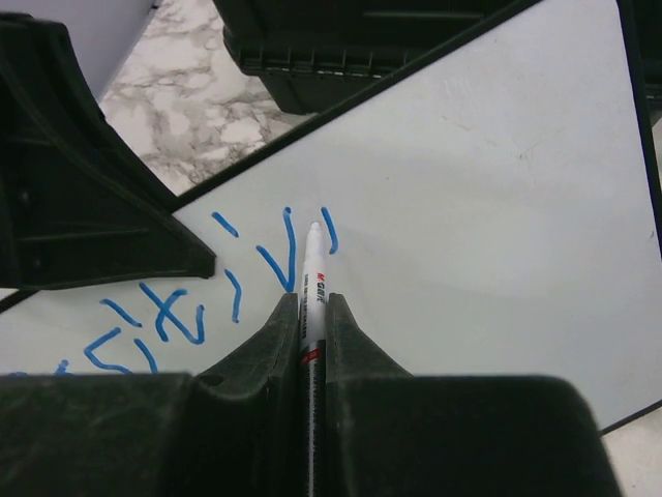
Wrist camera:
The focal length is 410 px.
depth of the spot at (295, 25) (inches) = 13.9
farther one between the spot at (262, 340) and the spot at (525, 38) = spot at (525, 38)
measured distance the spot at (49, 32) to the spot at (612, 407) (inches) = 15.4
farther from lens, the spot at (200, 30) or the spot at (640, 222) = spot at (200, 30)
the spot at (200, 30)–the spot at (295, 25) distance (inches) = 12.8
dist the spot at (525, 38) to the spot at (262, 340) (inches) = 7.0
